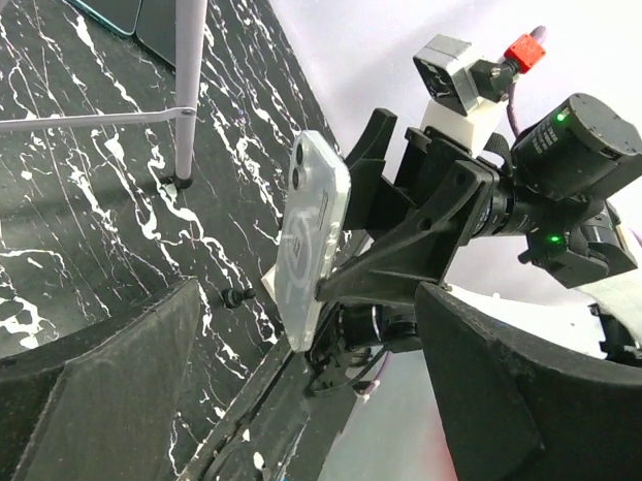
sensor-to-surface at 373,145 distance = 12 inches
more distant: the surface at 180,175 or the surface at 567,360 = The surface at 180,175
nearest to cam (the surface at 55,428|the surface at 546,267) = The surface at 55,428
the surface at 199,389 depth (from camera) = 14 inches
